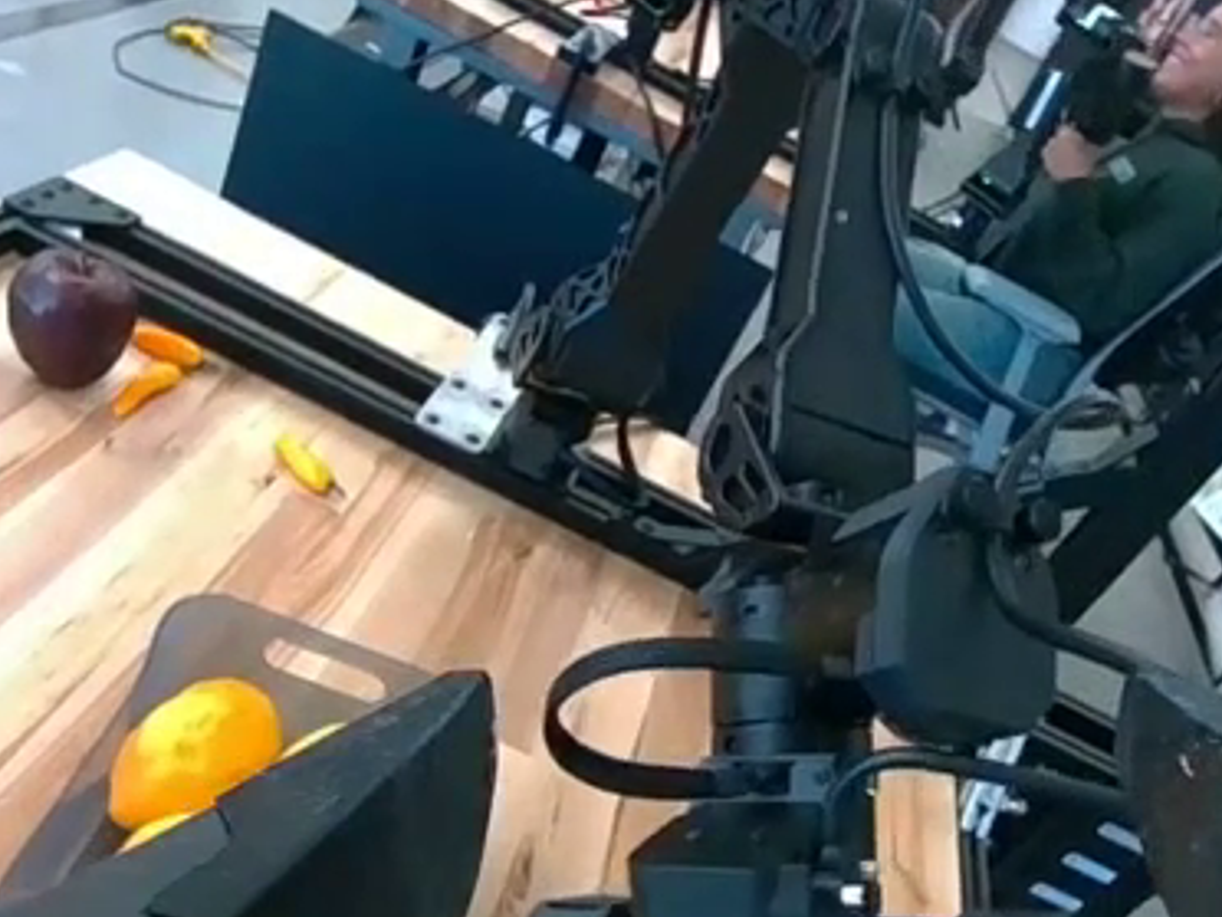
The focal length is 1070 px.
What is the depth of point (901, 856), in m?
0.67
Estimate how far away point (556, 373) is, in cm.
68.4
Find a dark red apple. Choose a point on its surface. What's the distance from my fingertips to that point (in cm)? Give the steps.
Where the fingertips would meet: pixel (821, 728), depth: about 11.0 cm
Dark red apple: pixel (70, 290), depth: about 59.5 cm
Forward = object depth - fingertip depth = 59.5 - 11.0 = 48.5 cm
Right of the fingertips: about -37.7 cm
Down from the fingertips: about -16.0 cm
Distance = sqrt(forward^2 + right^2 + down^2) = sqrt(48.5^2 + (-37.7)^2 + (-16.0)^2) = 63.5 cm
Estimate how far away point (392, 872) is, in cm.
8.0
